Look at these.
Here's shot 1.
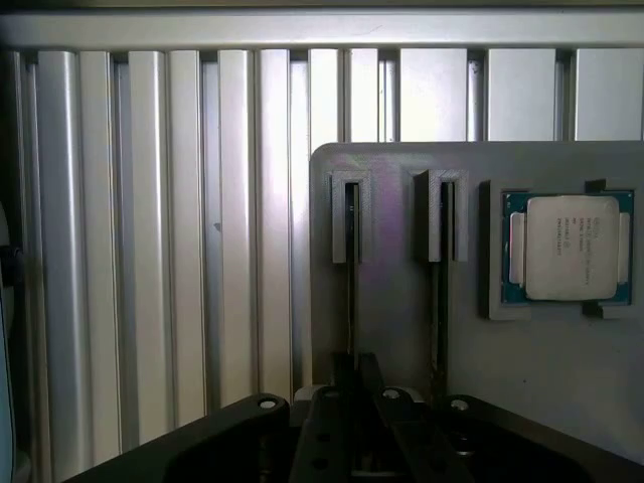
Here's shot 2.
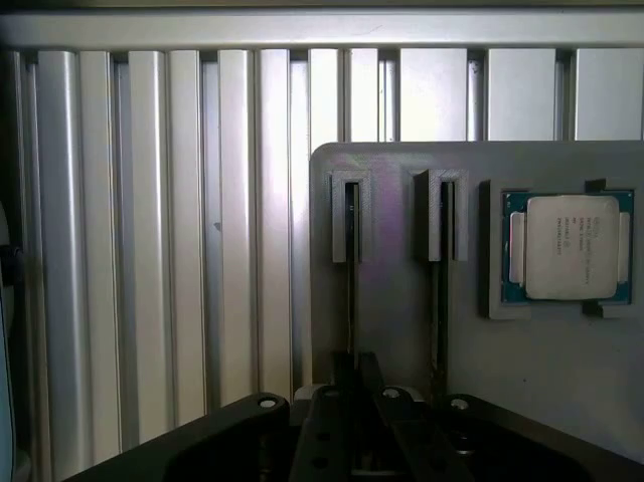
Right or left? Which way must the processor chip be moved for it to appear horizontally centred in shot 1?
left
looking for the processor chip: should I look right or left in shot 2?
right
